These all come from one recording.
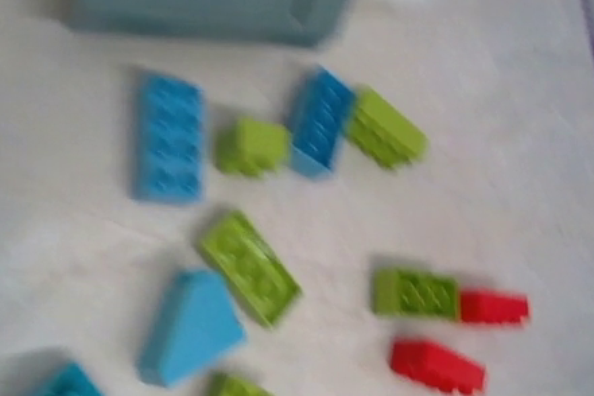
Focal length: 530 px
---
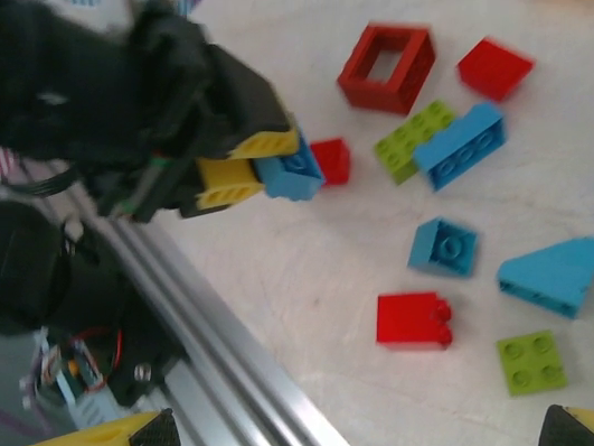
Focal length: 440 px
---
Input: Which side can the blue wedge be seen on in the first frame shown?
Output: left
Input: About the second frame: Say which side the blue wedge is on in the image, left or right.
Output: right
